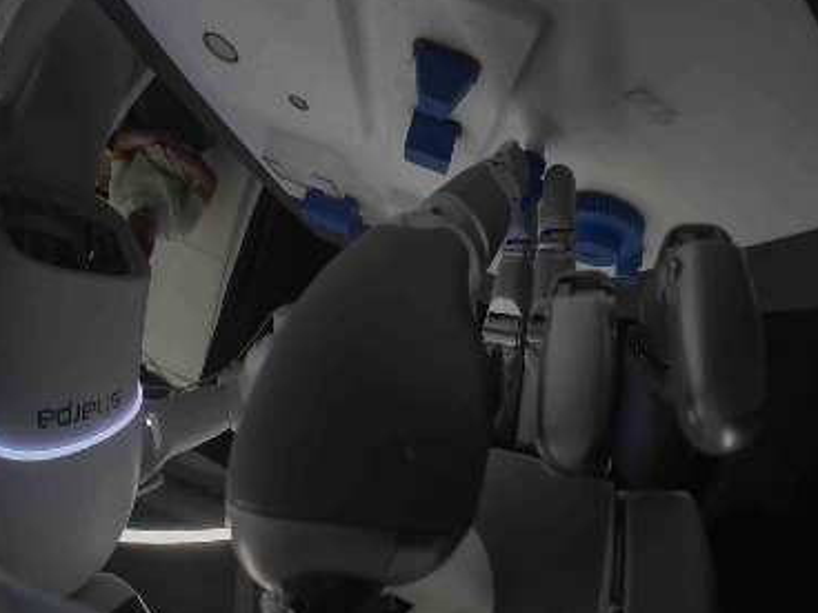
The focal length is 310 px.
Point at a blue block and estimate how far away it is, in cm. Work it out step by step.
Position in the image: (441, 78)
Edges: (426, 112), (449, 50)
Span in pixels = sqrt((449 - 426)^2 + (112 - 50)^2) = 66 px
Actual span ≈ 2.0 cm
Depth = focal length * actual span / span in pixels = 310 * 2.0 / 66 = 9.4 cm
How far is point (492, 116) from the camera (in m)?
0.121
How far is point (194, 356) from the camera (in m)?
1.235
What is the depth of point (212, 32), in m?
0.103
